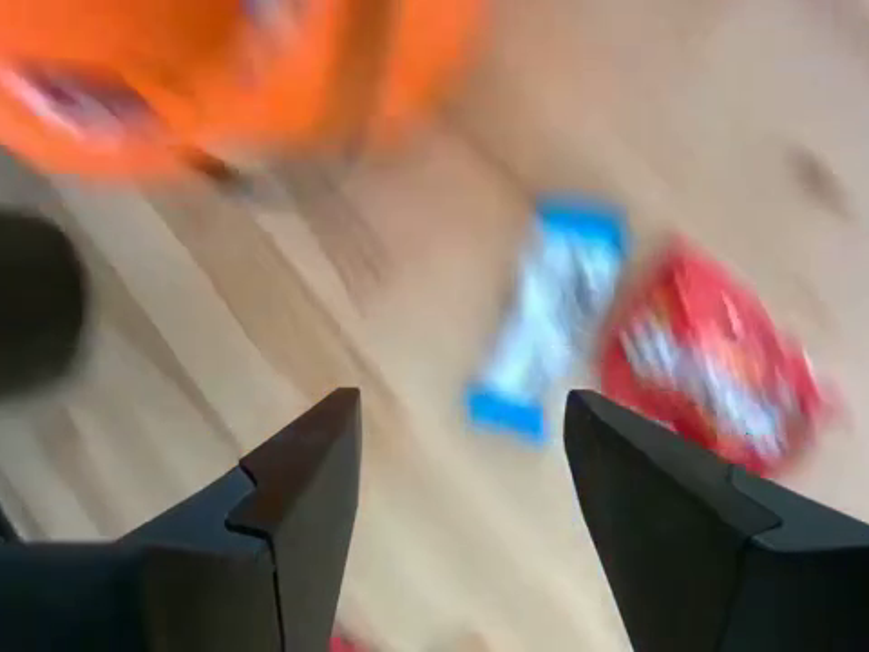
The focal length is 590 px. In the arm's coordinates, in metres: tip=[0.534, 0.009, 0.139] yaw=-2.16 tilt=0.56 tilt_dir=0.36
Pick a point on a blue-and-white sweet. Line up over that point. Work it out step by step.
Blue-and-white sweet: at (545, 317)
Spot straight below the gripper: (603, 360)
Offset right in the image ≈ -0.019 m
Offset up in the image ≈ 0.016 m
Image right, in the arm's axes = (cos(yaw), sin(yaw)) = (cos(-2.16), sin(-2.16)) = (-0.556, -0.831)
Image up, in the arm's axes = (-sin(yaw), cos(yaw)) = (0.831, -0.556)
Move = offset right * image right + offset up * image up = -0.019 * (-0.556, -0.831) + 0.016 * (0.831, -0.556) = (0.024, 0.007) m
Target = tip + move = (0.534, 0.009) + (0.024, 0.007) = (0.558, 0.016) m
Distance to move = sqrt(0.024^2 + 0.007^2) = 0.025 m
Already lined up (within 0.02 m)? 0.025 >= 0.02, so no
